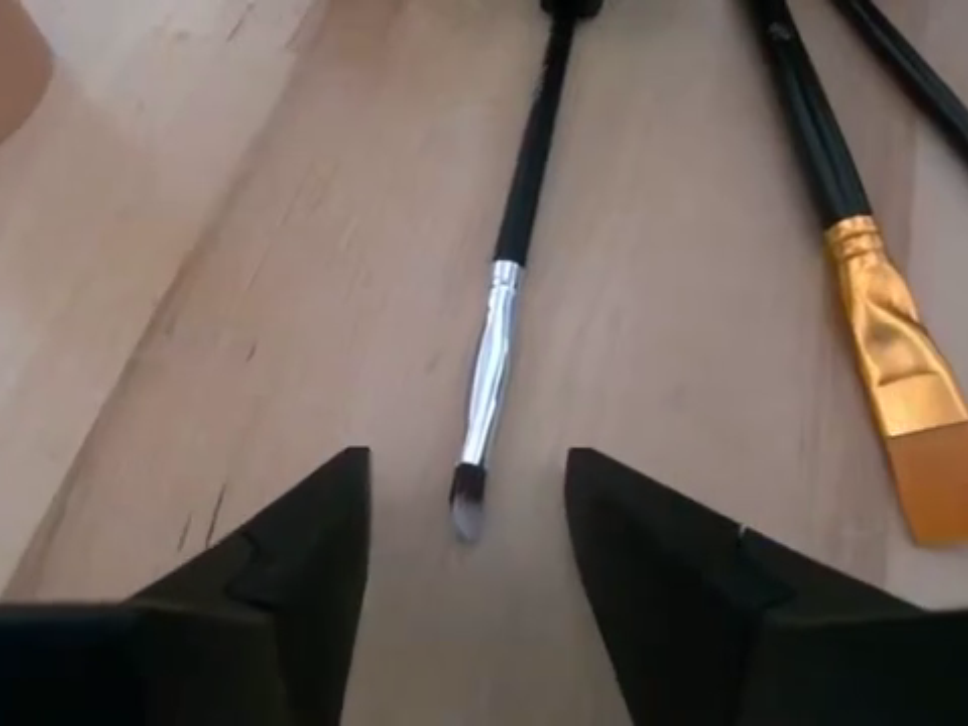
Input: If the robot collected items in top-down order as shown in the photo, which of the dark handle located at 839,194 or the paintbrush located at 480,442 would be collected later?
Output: The paintbrush.
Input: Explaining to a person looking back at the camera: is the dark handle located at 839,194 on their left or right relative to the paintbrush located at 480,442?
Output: Left.
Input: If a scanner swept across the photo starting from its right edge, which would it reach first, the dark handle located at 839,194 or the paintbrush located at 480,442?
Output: The dark handle.
